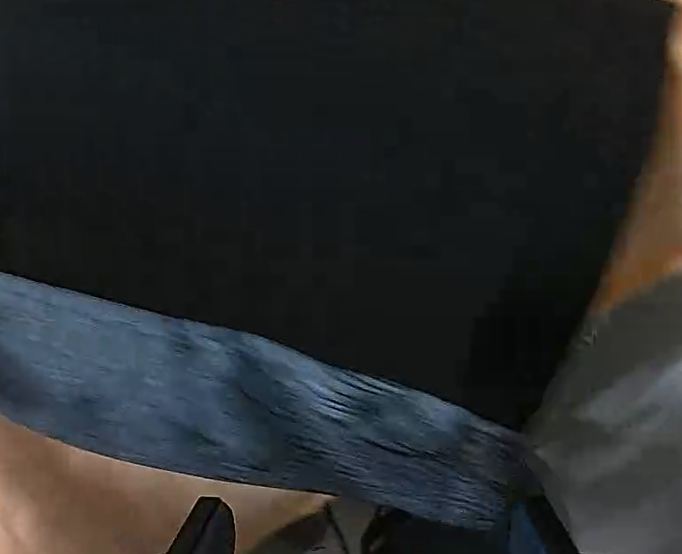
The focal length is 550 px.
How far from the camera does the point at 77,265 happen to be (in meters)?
0.131

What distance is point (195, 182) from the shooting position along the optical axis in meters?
0.117

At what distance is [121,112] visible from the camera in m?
0.123

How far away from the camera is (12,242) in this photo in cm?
13.7

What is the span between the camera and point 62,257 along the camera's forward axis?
132 millimetres

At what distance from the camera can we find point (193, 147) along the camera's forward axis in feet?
0.380

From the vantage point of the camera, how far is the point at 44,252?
0.438 ft

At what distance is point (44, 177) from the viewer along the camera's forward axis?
0.439ft

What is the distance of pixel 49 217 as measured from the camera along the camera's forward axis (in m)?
0.133
